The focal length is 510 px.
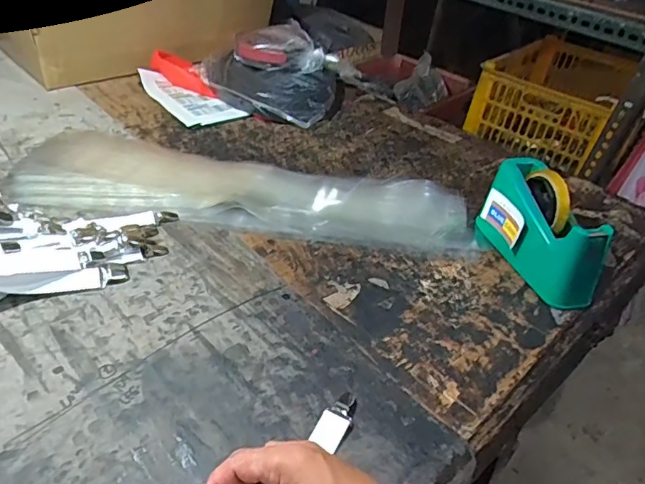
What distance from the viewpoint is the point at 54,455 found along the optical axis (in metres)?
0.431

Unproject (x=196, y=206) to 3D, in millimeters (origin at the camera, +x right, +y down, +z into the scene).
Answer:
(-178, -50, 722)

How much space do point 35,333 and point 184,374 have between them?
0.166 metres

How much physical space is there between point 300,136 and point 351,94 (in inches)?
8.96

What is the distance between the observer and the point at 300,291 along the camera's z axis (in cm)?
62.3

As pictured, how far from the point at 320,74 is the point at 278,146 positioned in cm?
23.4

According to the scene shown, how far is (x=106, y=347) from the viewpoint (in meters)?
0.527

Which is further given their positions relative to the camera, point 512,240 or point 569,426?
point 569,426

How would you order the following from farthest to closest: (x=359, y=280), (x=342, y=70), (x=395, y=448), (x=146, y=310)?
(x=342, y=70) > (x=359, y=280) > (x=146, y=310) > (x=395, y=448)

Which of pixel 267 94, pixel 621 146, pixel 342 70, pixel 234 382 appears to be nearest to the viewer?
pixel 234 382

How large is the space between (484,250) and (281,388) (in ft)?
1.175

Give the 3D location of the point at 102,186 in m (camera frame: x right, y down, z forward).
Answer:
(-0.317, -0.080, 0.739)

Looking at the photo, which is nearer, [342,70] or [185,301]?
[185,301]

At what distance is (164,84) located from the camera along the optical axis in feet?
3.378

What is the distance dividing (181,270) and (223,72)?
1.762 feet

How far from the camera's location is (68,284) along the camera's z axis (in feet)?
1.909

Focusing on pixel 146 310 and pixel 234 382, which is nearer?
pixel 234 382

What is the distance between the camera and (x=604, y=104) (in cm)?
83.4

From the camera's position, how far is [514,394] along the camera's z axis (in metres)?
0.536

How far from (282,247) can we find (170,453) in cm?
30.8

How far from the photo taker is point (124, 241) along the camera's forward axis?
636 millimetres

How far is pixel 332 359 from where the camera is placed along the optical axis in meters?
0.539

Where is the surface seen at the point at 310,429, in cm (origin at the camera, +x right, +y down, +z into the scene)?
(-1.2, 17.4, 47.3)
